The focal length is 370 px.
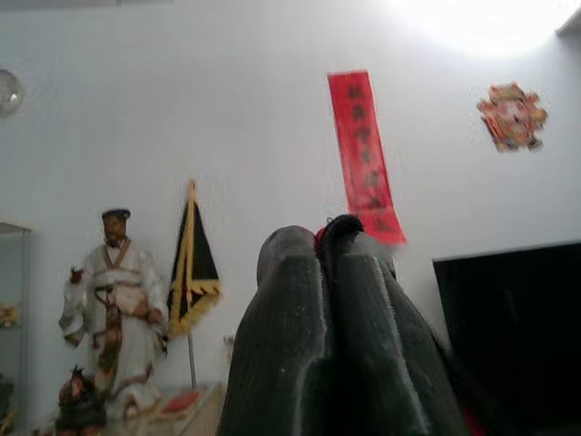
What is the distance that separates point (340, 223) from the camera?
89 millimetres
